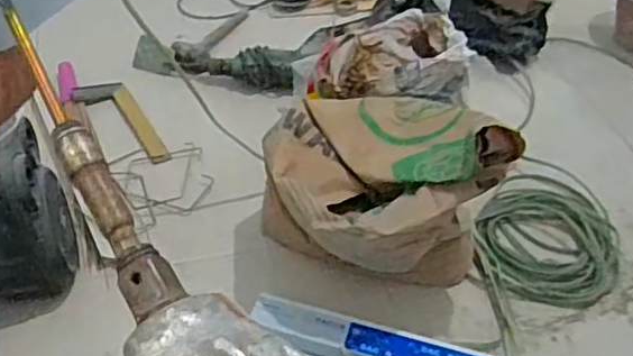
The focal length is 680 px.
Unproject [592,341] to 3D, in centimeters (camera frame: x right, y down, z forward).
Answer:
(42.4, 25.5, 110.1)

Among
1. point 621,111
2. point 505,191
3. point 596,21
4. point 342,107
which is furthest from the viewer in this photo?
point 596,21

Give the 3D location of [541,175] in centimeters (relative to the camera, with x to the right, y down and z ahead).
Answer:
(43.4, -0.5, 137.3)

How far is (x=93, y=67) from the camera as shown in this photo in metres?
1.583

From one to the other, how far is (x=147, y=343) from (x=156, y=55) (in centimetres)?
150.9

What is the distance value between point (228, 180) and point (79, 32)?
60.6cm

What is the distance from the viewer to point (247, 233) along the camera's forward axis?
122.4 cm

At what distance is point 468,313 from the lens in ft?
3.628

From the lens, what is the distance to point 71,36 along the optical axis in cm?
157.2

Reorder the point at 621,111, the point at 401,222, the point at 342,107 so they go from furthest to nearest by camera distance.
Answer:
the point at 621,111
the point at 342,107
the point at 401,222

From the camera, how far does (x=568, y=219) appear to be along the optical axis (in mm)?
1233

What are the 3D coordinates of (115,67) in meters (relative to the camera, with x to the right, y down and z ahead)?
(-0.487, -0.265, 1.594)

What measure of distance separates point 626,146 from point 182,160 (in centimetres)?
90.7

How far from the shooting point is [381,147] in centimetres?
105.3

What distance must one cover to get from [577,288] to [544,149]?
1.459 ft

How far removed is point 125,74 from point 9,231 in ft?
2.290

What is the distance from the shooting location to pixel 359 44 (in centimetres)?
118.5

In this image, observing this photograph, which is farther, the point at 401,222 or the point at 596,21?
the point at 596,21

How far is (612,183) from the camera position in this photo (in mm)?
1420

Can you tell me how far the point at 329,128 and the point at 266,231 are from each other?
0.238 m

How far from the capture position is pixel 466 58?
4.263ft

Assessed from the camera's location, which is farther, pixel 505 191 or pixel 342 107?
pixel 505 191
